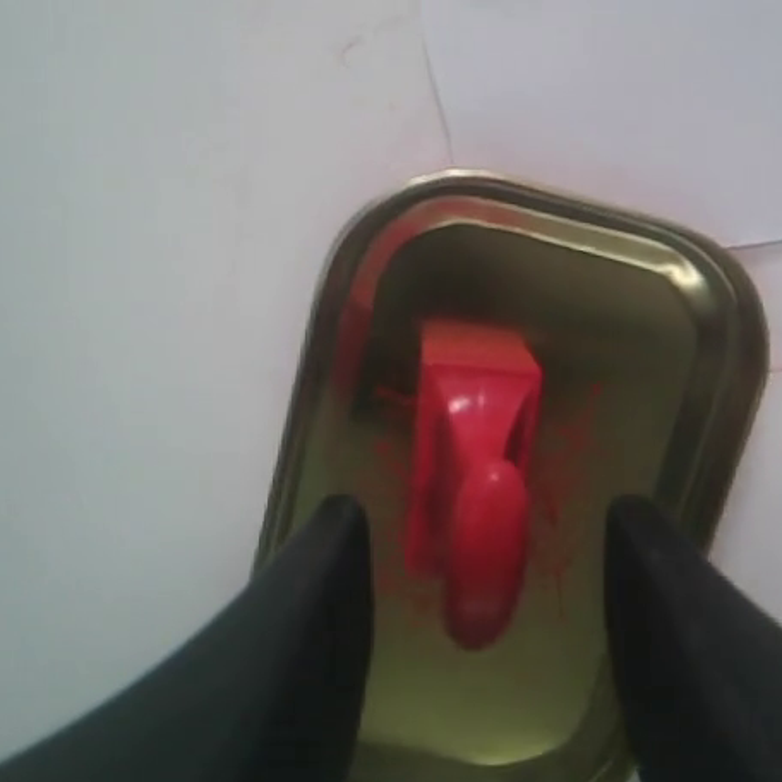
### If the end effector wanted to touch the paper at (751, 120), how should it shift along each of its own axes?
2.1 inches to the right, 2.4 inches up, 2.7 inches forward

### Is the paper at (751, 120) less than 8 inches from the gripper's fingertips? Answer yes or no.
Yes

